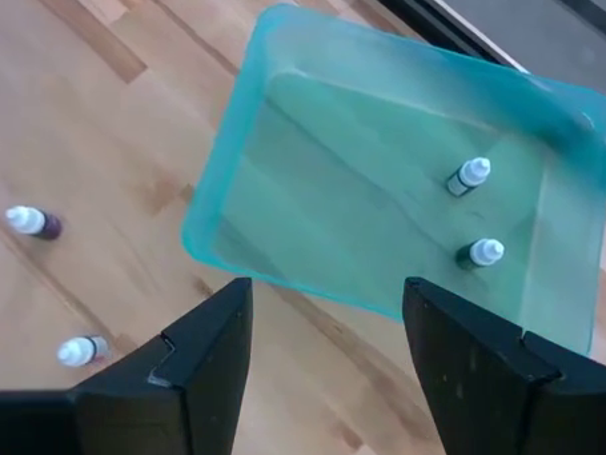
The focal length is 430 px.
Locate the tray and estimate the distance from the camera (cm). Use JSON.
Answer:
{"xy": [271, 230], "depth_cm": 32.9}

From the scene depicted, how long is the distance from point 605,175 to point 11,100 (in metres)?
0.440

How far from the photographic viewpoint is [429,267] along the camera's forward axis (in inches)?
13.00

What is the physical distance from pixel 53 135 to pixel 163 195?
0.101 meters

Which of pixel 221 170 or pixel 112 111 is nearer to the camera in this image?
pixel 221 170

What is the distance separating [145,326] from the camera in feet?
1.012

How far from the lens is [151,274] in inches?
12.48

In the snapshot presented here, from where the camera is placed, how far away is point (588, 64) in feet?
4.491

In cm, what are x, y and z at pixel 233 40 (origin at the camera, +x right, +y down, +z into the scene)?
(-5.8, -15.7, 36.3)

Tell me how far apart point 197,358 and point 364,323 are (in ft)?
0.872

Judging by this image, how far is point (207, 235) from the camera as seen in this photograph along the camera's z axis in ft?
1.018

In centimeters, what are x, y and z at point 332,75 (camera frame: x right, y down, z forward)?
(2.4, -12.5, 35.6)

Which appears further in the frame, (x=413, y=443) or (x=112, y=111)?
(x=112, y=111)

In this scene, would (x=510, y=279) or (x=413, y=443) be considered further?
(x=510, y=279)

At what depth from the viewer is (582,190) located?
308mm

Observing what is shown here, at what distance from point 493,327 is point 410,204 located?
0.880 ft

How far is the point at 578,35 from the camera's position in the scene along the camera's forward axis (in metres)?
1.392

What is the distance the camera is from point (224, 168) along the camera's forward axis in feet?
1.015
